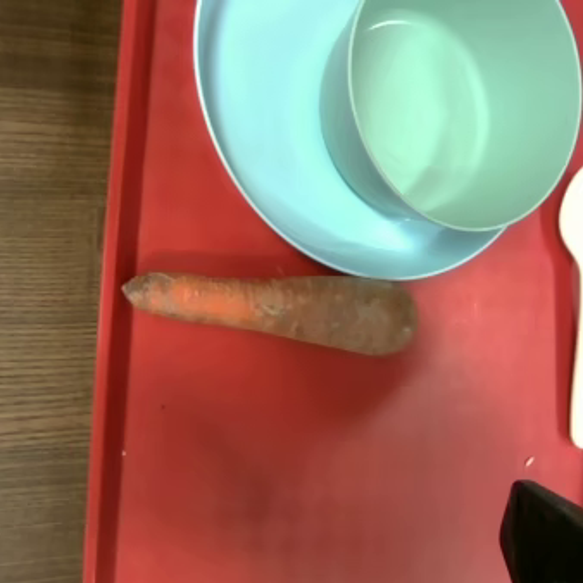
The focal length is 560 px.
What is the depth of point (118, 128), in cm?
22.8
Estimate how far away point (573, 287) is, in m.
0.32
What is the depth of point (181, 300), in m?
0.23
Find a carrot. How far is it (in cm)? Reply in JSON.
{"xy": [269, 314], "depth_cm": 23.7}
